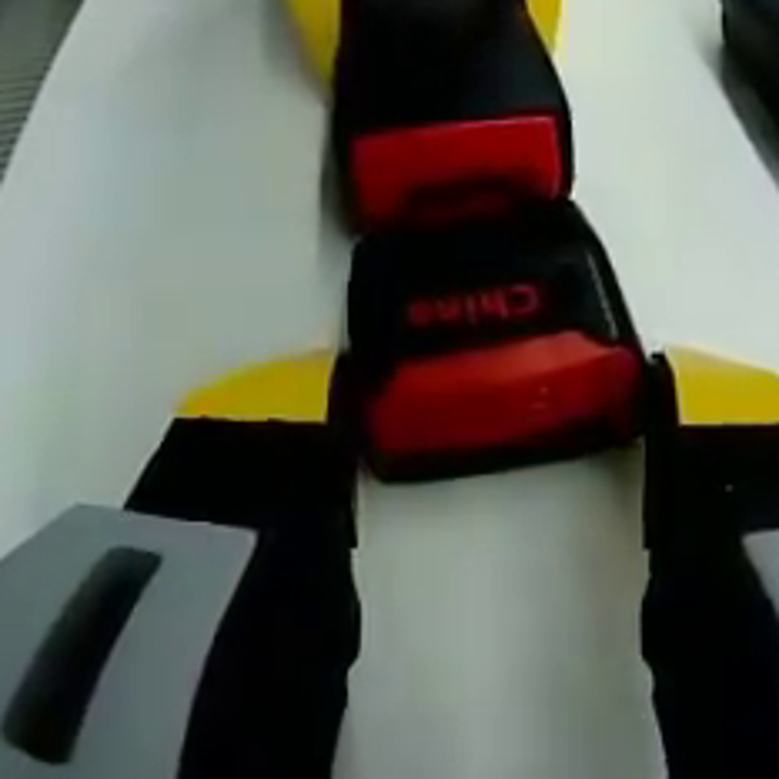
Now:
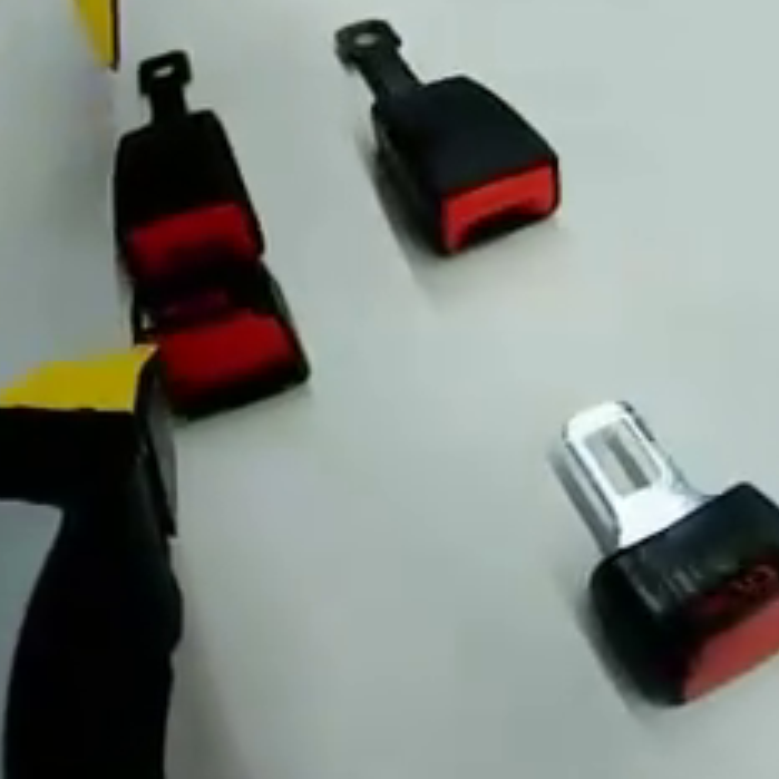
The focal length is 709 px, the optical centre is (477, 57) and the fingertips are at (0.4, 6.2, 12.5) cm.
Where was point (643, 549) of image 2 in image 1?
out of view
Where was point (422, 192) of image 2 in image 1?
out of view
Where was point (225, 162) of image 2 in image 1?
[531, 55]
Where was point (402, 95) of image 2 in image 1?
out of view
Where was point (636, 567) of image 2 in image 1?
out of view
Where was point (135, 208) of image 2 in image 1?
[369, 104]
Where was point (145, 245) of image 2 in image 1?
[383, 160]
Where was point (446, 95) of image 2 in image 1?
out of view
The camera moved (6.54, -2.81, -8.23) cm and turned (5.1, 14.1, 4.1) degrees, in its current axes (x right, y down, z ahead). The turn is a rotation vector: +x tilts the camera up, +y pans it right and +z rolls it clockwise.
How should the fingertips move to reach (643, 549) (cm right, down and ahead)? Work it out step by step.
Match in image 1: out of view, so can't triangulate
Estimated depth ≈ 13.6 cm
Right of the camera ≈ 4.0 cm
Down from the camera ≈ 11.8 cm
Offset = (right, down, depth) - fingertips = (4.0, 11.8, 13.6) - (0.4, 6.2, 12.5) = (3.6, 5.6, 1.1) cm
Between the fingers? no
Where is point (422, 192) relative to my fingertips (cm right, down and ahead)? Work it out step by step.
Match in image 1: out of view, so can't triangulate
Estimated depth ≈ 24.2 cm
Right of the camera = (x - centre x) · depth / focal length = (422 - 477) · 24.2 / 709 = -1.9 cm
Down from the camera = (y - centre y) · depth / focal length = (192 - 57) · 24.2 / 709 = 4.6 cm
Offset = (right, down, depth) - fingertips = (-1.9, 4.6, 24.2) - (0.4, 6.2, 12.5) = (-2.3, -1.6, 11.7) cm
Between the fingers? no
